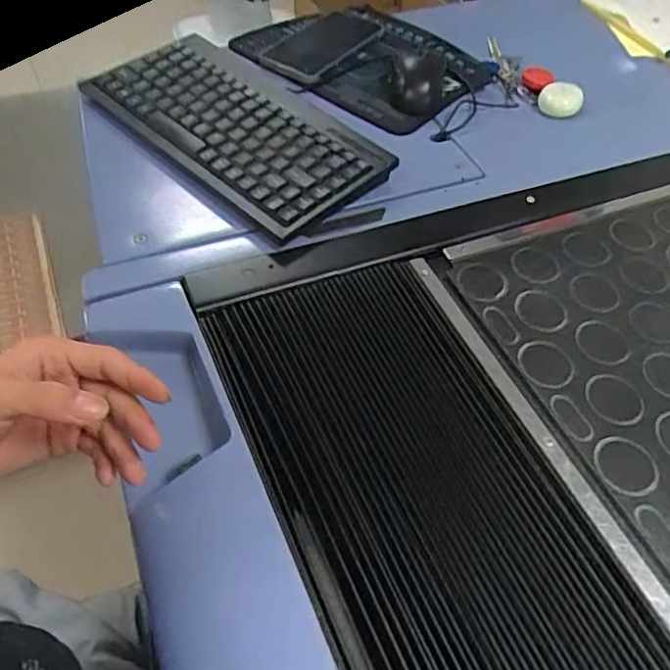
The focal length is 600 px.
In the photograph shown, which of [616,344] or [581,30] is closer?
[616,344]

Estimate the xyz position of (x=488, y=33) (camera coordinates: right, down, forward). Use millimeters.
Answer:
(211, -414, 821)

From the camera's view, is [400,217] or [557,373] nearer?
[557,373]

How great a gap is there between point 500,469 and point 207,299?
0.801 feet

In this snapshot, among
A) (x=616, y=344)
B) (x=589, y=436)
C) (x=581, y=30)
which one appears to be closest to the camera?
(x=589, y=436)

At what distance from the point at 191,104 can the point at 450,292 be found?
0.300m

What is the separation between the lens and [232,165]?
50.7cm

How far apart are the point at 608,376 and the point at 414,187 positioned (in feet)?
0.790

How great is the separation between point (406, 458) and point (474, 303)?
152mm

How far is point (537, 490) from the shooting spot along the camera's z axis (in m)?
0.379

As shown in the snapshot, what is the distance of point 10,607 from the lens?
0.486 metres

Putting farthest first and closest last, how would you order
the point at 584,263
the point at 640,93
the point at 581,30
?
the point at 581,30 → the point at 640,93 → the point at 584,263

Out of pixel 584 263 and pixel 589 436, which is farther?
pixel 584 263

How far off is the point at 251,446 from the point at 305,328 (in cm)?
10.0

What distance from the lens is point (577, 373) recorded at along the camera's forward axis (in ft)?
1.452

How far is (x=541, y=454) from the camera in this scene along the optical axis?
0.394 m

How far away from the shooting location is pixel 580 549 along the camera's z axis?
0.360 meters

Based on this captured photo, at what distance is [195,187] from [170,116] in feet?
0.265

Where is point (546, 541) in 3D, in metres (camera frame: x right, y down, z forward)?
(0.128, 0.125, 0.362)

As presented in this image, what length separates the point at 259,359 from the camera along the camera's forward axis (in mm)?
421

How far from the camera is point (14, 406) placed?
301 millimetres

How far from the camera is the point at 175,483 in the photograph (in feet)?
1.282

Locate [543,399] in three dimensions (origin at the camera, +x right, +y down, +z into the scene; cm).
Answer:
(14.9, 4.6, 42.8)
